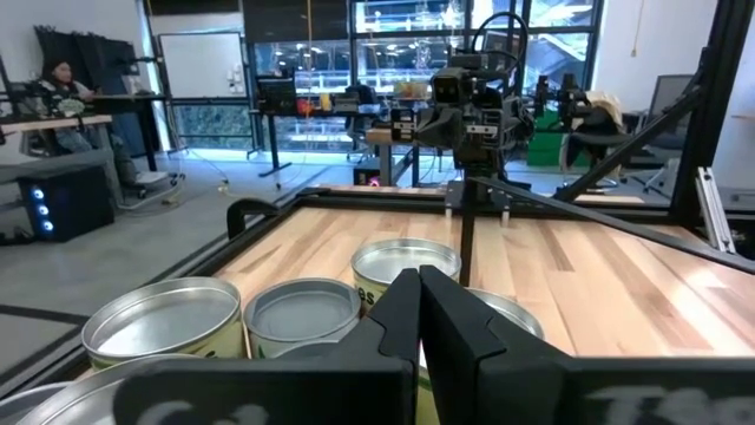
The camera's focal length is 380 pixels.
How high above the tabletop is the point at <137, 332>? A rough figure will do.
approximately 15 centimetres
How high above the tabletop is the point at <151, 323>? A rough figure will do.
approximately 15 centimetres
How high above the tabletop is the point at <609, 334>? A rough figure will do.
approximately 0 centimetres
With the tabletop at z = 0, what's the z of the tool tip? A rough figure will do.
approximately 20 centimetres
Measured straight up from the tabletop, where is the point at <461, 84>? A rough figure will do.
approximately 24 centimetres
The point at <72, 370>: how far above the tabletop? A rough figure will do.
approximately 2 centimetres
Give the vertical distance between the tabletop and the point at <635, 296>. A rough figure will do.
approximately 0 centimetres
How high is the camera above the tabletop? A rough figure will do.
approximately 26 centimetres
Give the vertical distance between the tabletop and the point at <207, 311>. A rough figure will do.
approximately 15 centimetres
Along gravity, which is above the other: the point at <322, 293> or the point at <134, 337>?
the point at <134, 337>
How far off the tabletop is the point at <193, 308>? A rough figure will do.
approximately 15 centimetres
